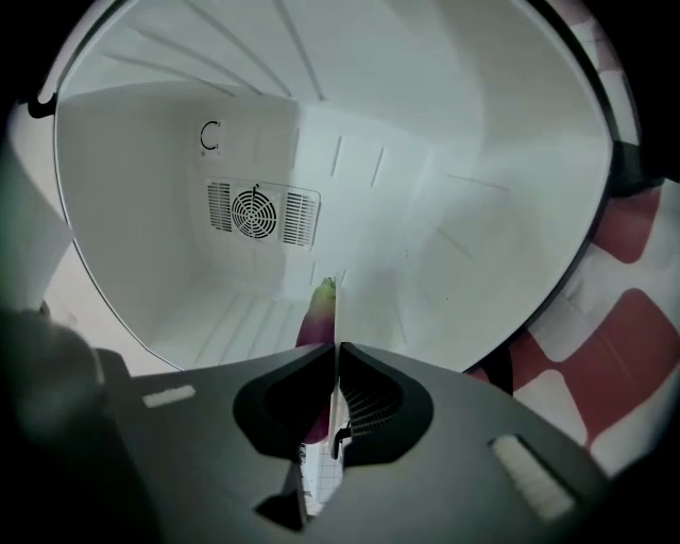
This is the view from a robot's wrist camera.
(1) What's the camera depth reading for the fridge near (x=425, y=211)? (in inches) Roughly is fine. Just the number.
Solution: 8
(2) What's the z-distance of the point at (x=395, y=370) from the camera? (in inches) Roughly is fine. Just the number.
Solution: 3
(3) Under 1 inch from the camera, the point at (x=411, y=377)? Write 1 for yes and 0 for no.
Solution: 0
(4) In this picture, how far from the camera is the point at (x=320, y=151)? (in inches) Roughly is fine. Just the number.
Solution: 8
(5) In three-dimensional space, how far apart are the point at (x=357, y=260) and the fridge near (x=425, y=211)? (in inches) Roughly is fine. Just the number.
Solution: 6
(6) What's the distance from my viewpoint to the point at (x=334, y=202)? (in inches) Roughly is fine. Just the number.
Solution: 10
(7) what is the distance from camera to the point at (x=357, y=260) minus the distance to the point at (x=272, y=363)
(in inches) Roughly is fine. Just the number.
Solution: 9
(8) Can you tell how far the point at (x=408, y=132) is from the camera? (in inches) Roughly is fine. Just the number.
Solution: 7
